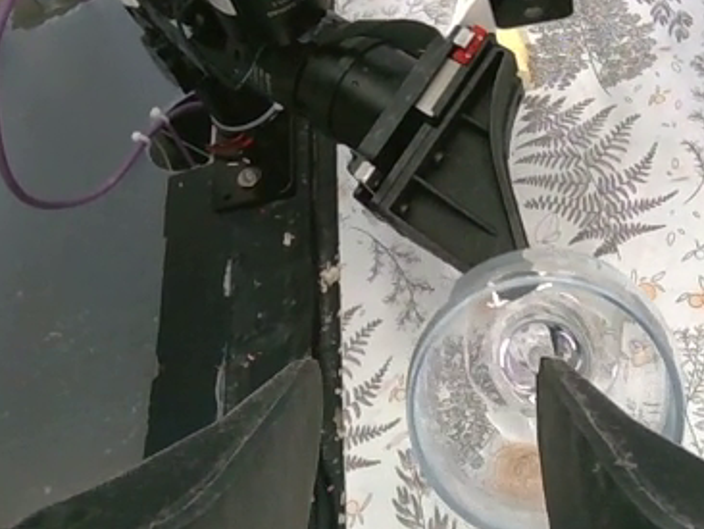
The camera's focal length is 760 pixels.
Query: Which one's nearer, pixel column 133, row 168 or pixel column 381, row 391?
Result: Pixel column 381, row 391
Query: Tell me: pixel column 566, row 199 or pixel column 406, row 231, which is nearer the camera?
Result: Pixel column 406, row 231
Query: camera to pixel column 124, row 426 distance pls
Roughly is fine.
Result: 53cm
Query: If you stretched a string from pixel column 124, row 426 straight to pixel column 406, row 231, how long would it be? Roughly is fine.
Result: 28cm
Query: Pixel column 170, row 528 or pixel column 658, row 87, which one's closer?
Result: Pixel column 170, row 528
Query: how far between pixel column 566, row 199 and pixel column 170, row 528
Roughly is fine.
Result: 46cm
